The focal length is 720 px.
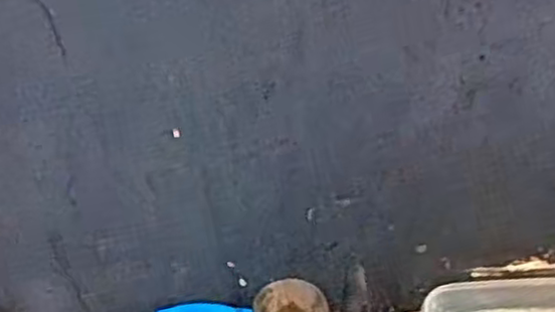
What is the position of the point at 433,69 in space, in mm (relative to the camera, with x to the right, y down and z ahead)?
(120, -65, 562)

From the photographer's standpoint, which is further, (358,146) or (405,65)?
(358,146)

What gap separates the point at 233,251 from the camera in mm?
712

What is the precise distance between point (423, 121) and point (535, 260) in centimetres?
23.4

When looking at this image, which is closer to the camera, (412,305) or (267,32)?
(267,32)

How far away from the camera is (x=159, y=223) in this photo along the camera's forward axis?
685mm

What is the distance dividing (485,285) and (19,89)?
19.23 inches

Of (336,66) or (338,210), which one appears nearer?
(336,66)

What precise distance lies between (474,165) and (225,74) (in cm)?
24.1

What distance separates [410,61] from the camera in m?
0.554

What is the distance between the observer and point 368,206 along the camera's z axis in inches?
26.41

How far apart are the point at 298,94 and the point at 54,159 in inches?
8.95

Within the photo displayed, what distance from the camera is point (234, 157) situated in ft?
2.049

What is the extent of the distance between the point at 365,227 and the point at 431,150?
0.362 feet

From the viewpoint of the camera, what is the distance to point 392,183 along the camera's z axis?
651 mm

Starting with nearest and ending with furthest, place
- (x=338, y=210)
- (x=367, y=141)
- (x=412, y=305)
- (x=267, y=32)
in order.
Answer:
(x=267, y=32) → (x=367, y=141) → (x=338, y=210) → (x=412, y=305)

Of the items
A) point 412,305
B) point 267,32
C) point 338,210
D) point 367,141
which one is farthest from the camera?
point 412,305

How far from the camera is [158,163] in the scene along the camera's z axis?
0.630 m

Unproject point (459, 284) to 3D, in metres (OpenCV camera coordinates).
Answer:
(0.181, 0.128, 0.713)

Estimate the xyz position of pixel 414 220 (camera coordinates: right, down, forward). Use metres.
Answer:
(0.130, 0.062, 0.688)

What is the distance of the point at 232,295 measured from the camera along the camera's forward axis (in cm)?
74.6

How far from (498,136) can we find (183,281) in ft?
1.124

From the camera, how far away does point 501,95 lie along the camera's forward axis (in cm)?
58.7
